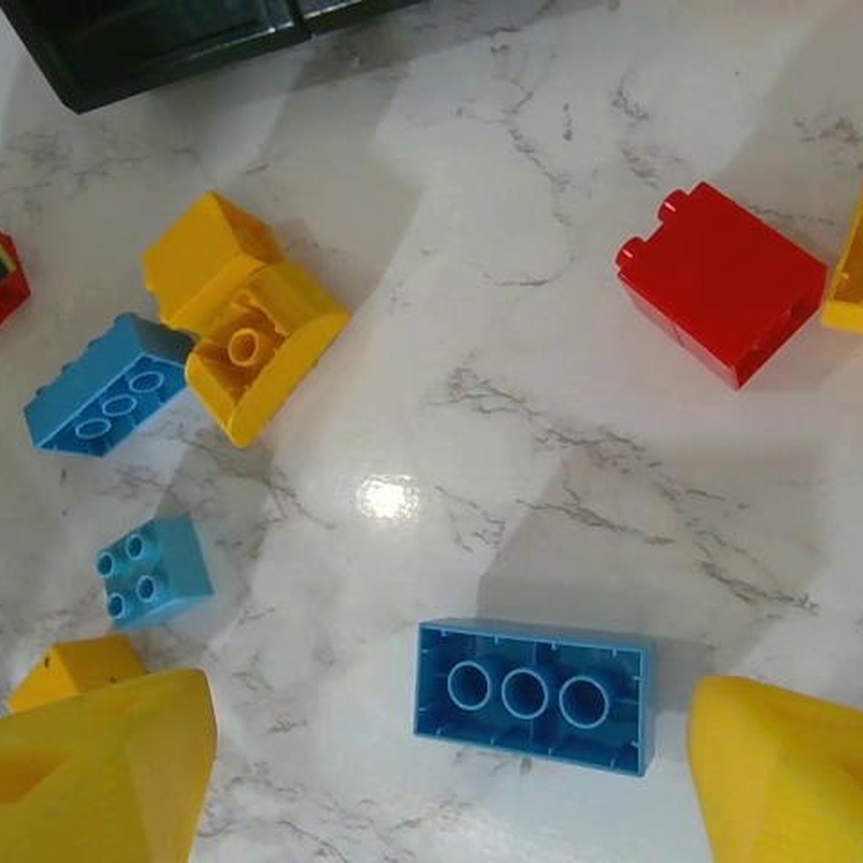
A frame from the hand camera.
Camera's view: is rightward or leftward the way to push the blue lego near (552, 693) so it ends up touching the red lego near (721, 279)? rightward
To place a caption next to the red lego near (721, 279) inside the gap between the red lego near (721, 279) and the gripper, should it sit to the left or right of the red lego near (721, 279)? left
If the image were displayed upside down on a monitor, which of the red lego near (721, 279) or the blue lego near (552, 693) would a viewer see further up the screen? the blue lego
